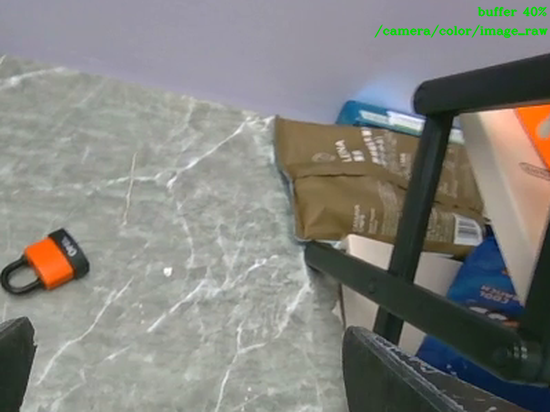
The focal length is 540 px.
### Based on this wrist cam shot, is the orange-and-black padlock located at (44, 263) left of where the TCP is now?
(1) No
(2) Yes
2

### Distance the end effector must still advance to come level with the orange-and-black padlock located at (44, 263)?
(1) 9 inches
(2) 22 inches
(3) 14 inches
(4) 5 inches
1

